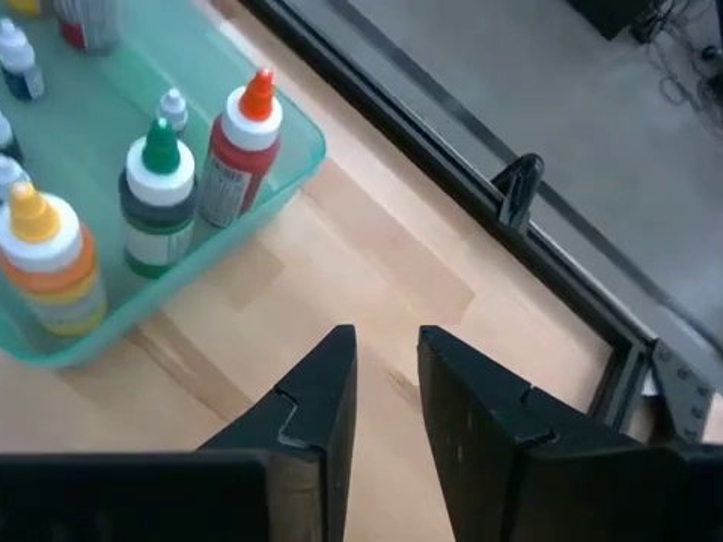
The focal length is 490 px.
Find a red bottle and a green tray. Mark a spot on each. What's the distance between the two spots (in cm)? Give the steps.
Red bottle: at (243, 142), depth: about 22.7 cm
Green tray: at (79, 127), depth: about 29.6 cm
Difference in the image plane: about 11.9 cm
Depth difference = 29.6 - 22.7 = 6.9 cm
Distance = sqrt(difference in the image plane^2 + depth difference^2) = sqrt(11.9^2 + 6.9^2) = 13.8 cm
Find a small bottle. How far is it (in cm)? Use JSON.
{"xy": [15, 51], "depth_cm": 25.4}
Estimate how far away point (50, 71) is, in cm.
30.2
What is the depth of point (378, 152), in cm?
37.4
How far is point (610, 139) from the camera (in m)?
2.081
